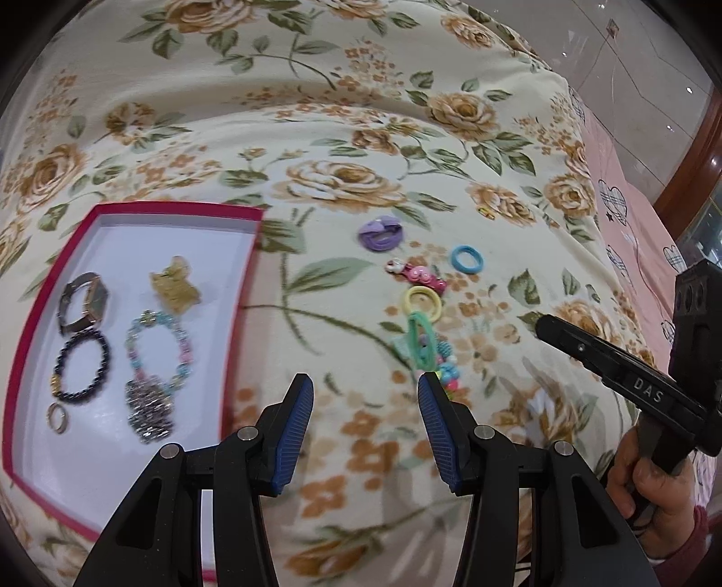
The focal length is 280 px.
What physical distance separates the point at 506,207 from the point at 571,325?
1.076ft

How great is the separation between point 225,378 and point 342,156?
1.091ft

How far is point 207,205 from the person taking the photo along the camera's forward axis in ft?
0.724

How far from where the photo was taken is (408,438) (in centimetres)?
16.7

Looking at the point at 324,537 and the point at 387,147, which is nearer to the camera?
the point at 324,537

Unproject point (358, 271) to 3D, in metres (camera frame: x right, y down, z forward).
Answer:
(-0.007, -0.034, 0.249)

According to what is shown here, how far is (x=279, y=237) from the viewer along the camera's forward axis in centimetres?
25.3

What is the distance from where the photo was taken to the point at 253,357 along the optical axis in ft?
0.597

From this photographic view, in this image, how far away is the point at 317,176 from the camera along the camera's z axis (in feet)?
1.021

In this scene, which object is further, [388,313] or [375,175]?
[375,175]

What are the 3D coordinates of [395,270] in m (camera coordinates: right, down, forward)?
(0.027, -0.037, 0.258)

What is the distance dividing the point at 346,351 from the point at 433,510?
0.128 metres

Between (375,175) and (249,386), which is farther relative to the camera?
(375,175)

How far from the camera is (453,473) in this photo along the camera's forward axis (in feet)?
0.217

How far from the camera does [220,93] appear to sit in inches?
12.36

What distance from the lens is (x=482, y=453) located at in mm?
68

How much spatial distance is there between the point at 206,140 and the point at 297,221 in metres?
0.240

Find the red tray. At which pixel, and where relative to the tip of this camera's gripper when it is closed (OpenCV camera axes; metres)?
(214, 331), offset (-0.112, -0.018, 0.054)
